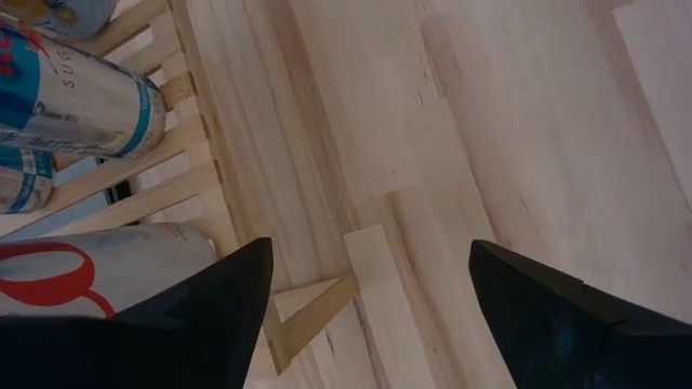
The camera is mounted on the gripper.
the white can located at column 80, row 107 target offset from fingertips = Left 13.3cm; up 4.0cm; forward 6.6cm
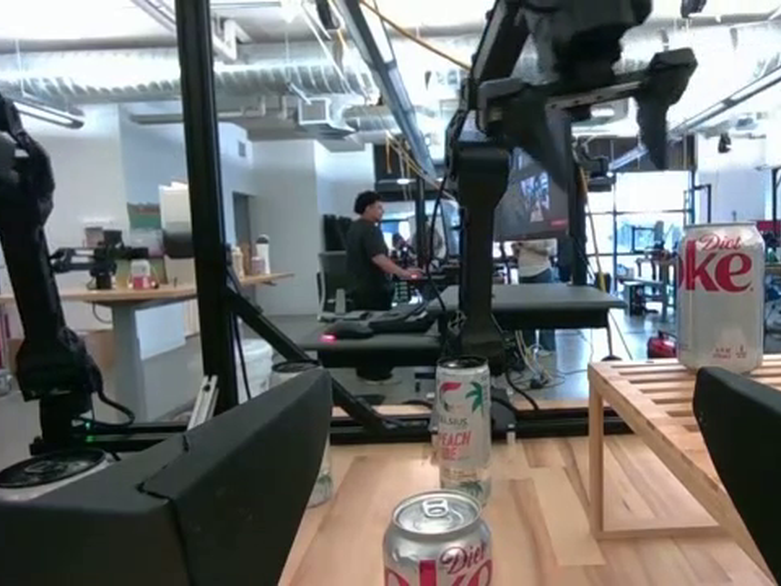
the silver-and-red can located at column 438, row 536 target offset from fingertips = Left 2.8cm; down 17.3cm; forward 13.1cm
